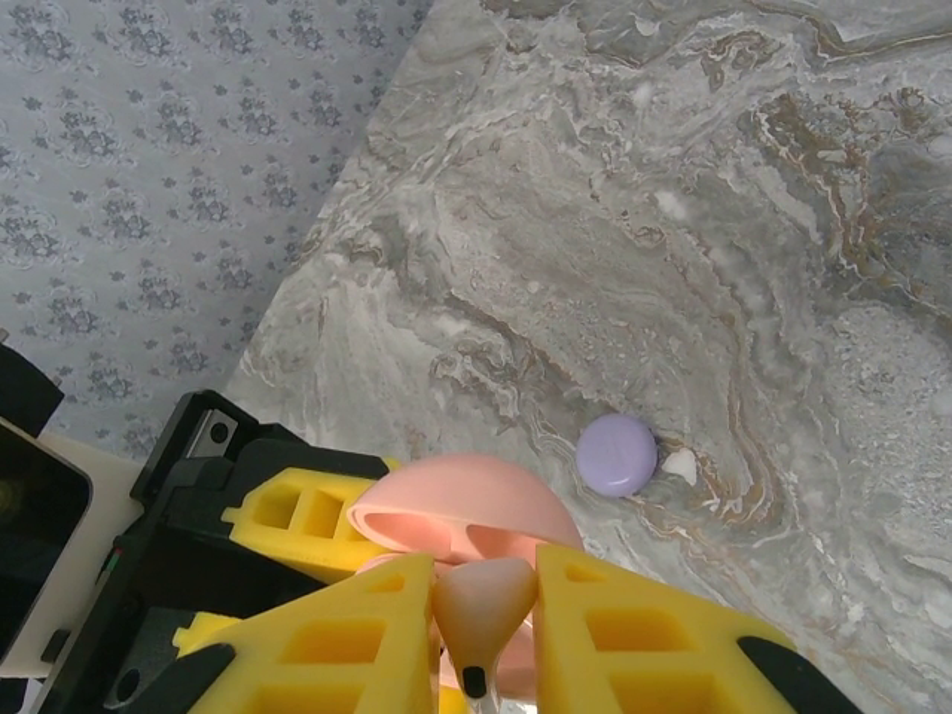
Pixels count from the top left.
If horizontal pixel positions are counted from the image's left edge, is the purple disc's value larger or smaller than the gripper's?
larger
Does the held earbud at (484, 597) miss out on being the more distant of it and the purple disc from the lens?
yes
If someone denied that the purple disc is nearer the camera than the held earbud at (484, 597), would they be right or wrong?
right
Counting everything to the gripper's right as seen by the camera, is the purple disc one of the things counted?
yes
